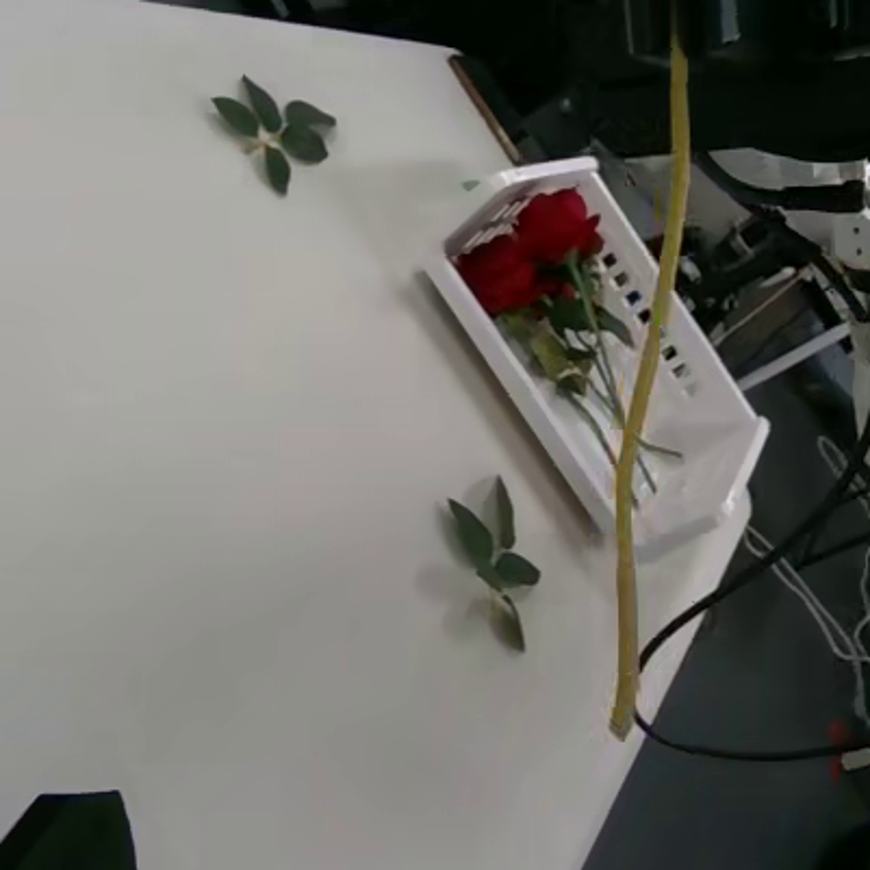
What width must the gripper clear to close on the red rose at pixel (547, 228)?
7.7 centimetres

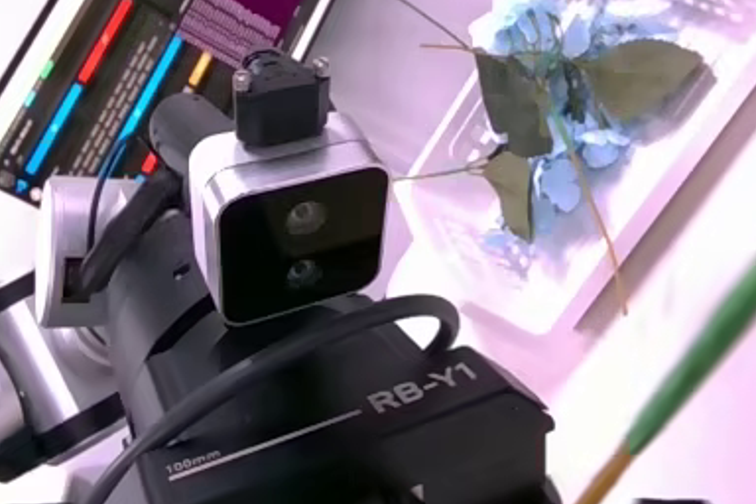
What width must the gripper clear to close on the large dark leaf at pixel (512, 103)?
5.4 centimetres

